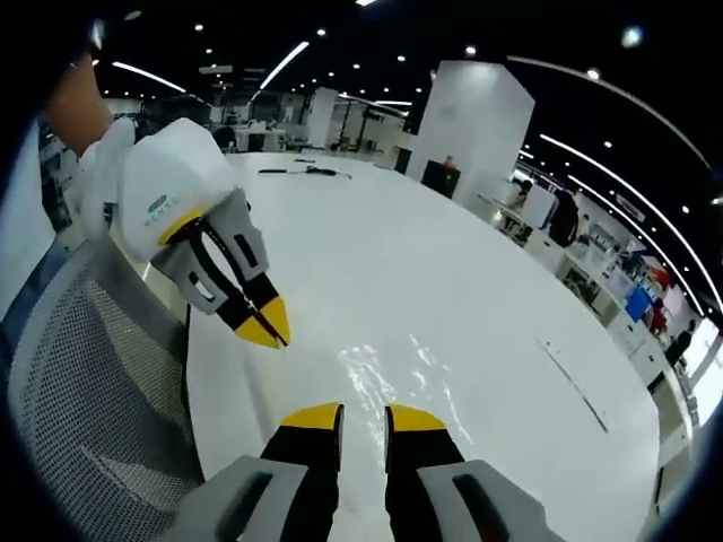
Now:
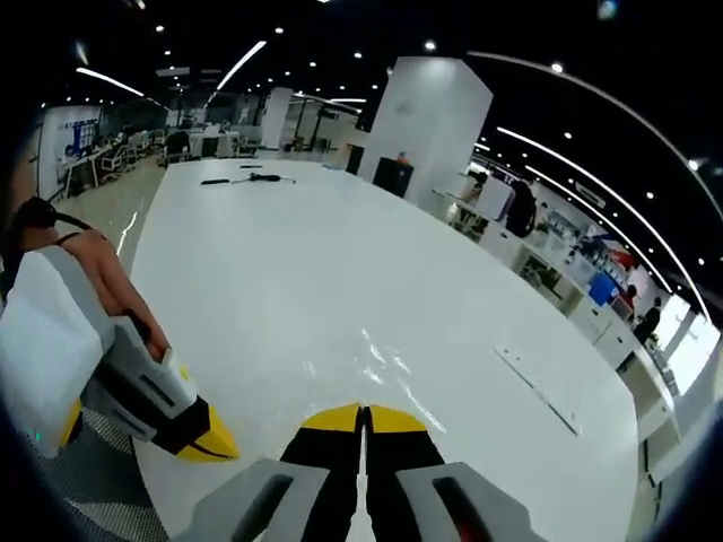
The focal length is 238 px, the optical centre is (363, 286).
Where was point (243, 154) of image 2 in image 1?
[289, 151]
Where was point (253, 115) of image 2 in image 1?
[298, 114]
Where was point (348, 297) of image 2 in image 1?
[408, 279]
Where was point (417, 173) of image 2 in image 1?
[463, 177]
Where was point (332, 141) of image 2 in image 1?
[378, 143]
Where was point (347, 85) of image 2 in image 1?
[391, 87]
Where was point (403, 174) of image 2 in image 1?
[450, 178]
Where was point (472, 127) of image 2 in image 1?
[516, 133]
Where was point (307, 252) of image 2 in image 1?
[369, 238]
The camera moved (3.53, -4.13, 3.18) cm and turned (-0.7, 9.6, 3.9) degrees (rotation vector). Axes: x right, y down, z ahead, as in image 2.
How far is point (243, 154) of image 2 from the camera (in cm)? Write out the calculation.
Same point in image 1: (289, 151)
Lens distortion: too large to triangulate
Estimated depth: about 431.5 cm
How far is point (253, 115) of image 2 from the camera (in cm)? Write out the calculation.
Same point in image 1: (298, 114)
Lens distortion: too large to triangulate
Estimated depth: about 432.7 cm
